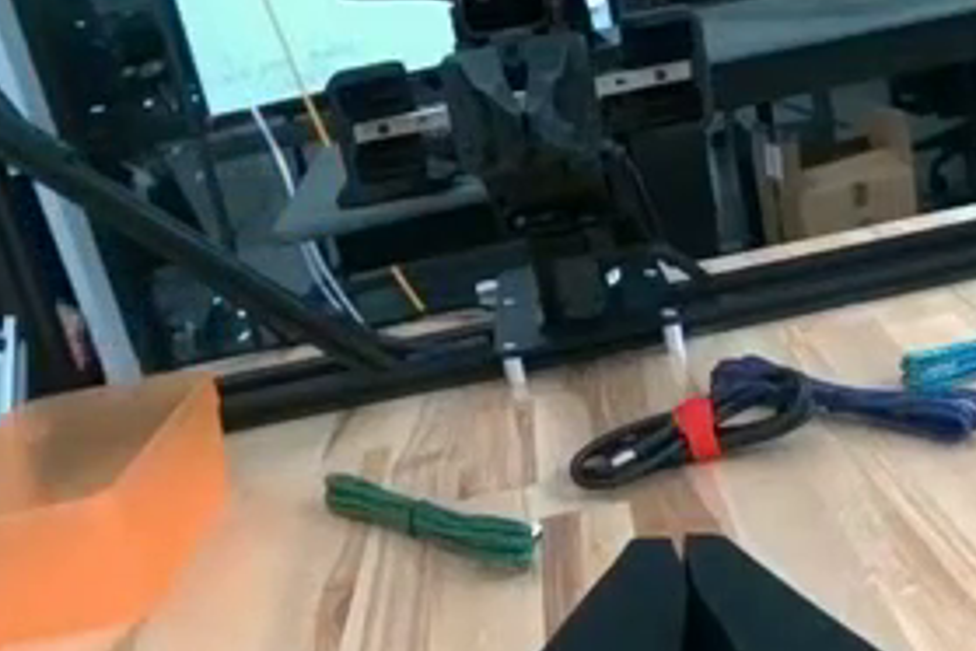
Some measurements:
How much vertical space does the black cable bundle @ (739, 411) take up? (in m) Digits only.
0.018
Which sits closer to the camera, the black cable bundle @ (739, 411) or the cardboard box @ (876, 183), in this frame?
black cable bundle
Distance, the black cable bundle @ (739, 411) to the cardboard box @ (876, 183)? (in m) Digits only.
2.909
